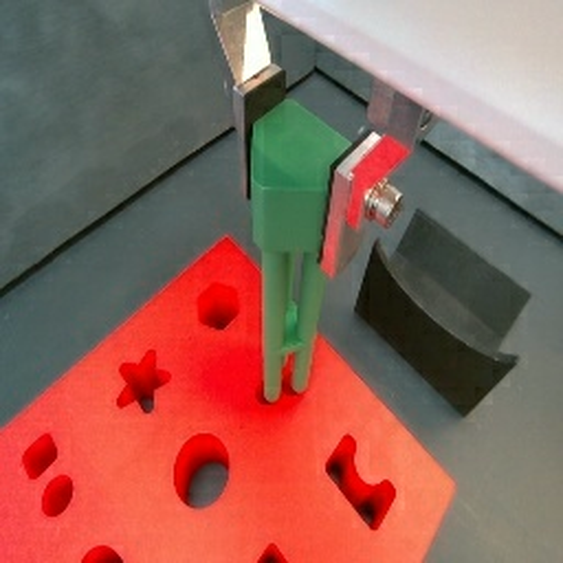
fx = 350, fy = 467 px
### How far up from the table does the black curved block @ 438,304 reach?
6.4 centimetres

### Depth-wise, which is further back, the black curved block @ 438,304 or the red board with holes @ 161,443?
the black curved block

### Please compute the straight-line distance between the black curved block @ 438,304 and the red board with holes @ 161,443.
26.8 centimetres

